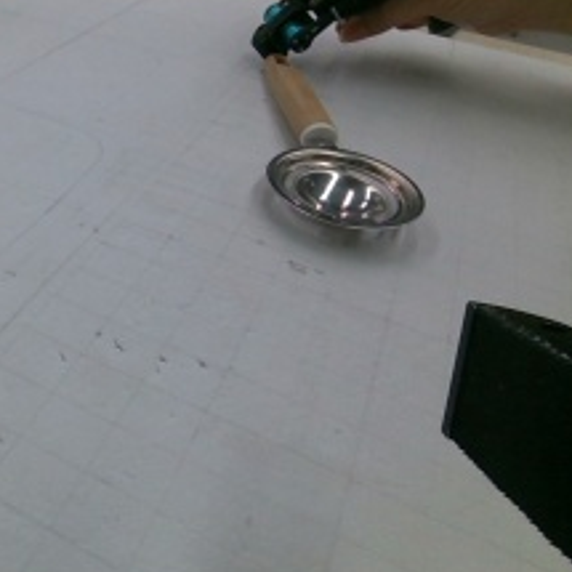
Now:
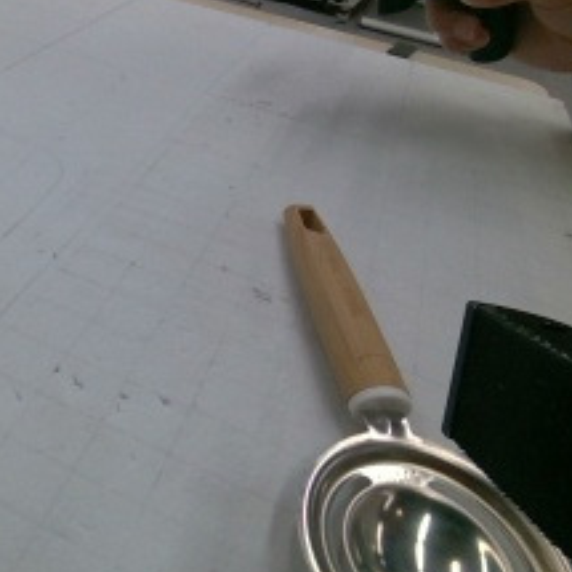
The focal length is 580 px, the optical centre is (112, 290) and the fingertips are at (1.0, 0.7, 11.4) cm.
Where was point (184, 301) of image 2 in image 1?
[221, 273]
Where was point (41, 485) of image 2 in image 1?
[85, 437]
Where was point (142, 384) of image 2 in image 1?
[180, 348]
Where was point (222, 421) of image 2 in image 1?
[257, 383]
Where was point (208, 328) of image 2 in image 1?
[245, 297]
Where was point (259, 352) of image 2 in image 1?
[294, 320]
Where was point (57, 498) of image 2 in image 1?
[100, 449]
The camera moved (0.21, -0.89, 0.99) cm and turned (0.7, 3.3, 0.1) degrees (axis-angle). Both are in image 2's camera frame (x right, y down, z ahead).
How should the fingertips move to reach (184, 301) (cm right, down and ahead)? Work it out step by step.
In image 1: (221, 273)
Lens distortion: small
Without the rotation = (221, 273) rotated by (-0.7, -3.3, -0.1) degrees = (187, 280)
Shift in y = 280 - 301 = -21 px
Pixels from centre = 280 - 290 = -10 px
Depth = (focal length × move down - pixels from centre × move ahead) / shift = (580 × (-0.89) - (-10) × 0.99) / (-21) = (-516.2 - (-9.9)) / (-21) = -506.3 / (-21) = 24.1 cm
Right of the camera = (x - centre x) × depth / focal length = (184 - 112) × 24.1 / 580 = 3.0 cm
Down from the camera = (y - centre y) × depth / focal length = (301 - 290) × 24.1 / 580 = 0.5 cm
Offset = (right, down, depth) - fingertips = (3.0, 0.5, 24.1) - (1.0, 0.7, 11.4) = (2.0, -0.2, 12.7) cm
If I closed now, would that point be between the fingertips? no
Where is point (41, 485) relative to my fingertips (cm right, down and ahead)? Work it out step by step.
In image 1: (85, 437)
Lens distortion: small
Without the rotation = (85, 437) rotated by (-0.7, -3.3, -0.1) degrees = (52, 445)
Shift in y = 445 - 485 = -40 px
Pixels from centre = 445 - 290 = 155 px
Depth = (focal length × move down - pixels from centre × move ahead) / shift = (580 × (-0.89) - 155 × 0.99) / (-40) = (-516.2 - 153.45) / (-40) = -669.65 / (-40) = 16.7 cm
Right of the camera = (x - centre x) × depth / focal length = (41 - 112) × 16.7 / 580 = -2.0 cm
Down from the camera = (y - centre y) × depth / focal length = (485 - 290) × 16.7 / 580 = 5.6 cm
Offset = (right, down, depth) - fingertips = (-2.0, 5.6, 16.7) - (1.0, 0.7, 11.4) = (-3.0, 4.9, 5.3) cm
If I closed now, would that point be between the fingertips? no
